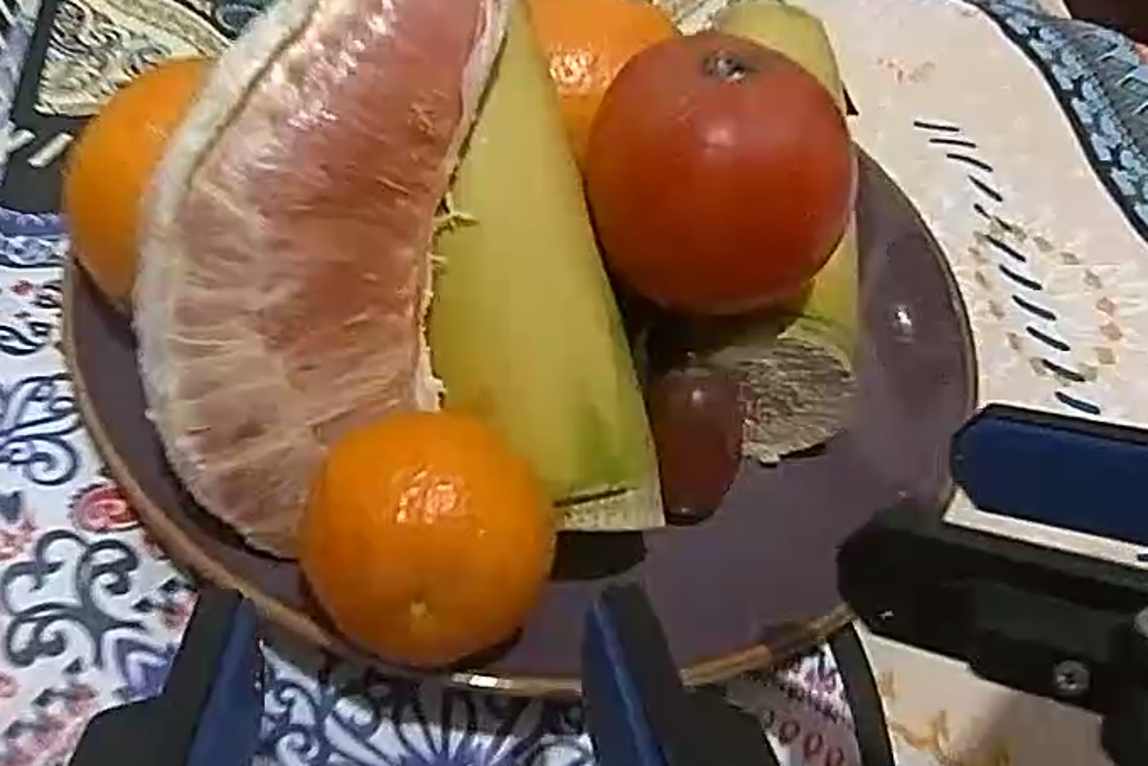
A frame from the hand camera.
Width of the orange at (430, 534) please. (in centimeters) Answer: About 3.5 centimeters.
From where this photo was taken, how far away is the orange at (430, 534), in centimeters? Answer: Its depth is about 13.8 centimeters.
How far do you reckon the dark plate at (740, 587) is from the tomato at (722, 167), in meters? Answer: About 0.073 meters, straight-line.
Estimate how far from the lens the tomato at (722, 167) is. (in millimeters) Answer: It's about 155 millimeters away.
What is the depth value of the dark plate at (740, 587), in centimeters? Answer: Roughly 17.3 centimeters.
